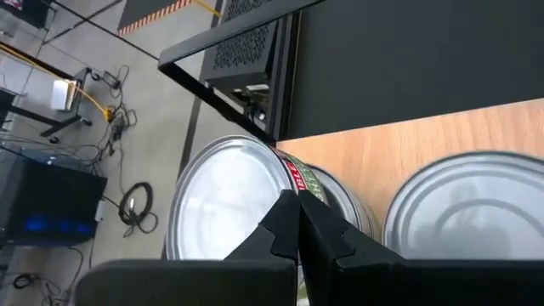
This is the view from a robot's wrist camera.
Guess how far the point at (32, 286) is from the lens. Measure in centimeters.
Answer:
219 centimeters
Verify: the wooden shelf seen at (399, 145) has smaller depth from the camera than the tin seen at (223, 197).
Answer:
no
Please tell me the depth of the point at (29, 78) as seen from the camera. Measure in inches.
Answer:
130 inches
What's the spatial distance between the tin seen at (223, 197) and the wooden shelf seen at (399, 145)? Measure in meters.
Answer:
0.14 meters
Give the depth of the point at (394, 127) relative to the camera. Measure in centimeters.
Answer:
21 centimeters
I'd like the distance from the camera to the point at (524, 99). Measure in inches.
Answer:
8 inches
